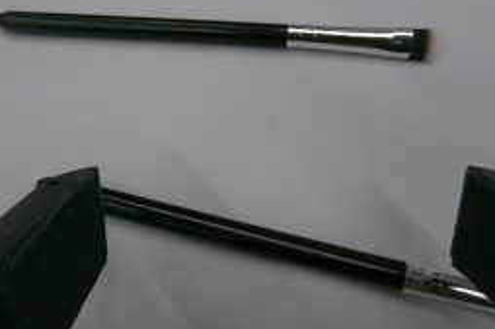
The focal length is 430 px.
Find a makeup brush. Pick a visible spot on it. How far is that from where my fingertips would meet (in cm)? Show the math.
Where the fingertips would meet: at (274, 185), depth ≈ 11.2 cm
Makeup brush: at (388, 41), depth ≈ 13.8 cm
Forward = object depth − fingertip depth = 13.8 − 11.2 = 2.6 cm
Right of the fingertips ≈ 3.9 cm
Down from the fingertips ≈ -4.5 cm
Distance = √(forward² + right² + down²) = √(2.6² + 3.9² + (-4.5)²) = 6.5 cm
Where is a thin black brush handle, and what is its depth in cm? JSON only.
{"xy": [248, 34], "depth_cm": 14.0}
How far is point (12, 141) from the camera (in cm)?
13.1
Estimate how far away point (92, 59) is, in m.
0.144
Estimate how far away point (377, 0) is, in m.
0.151
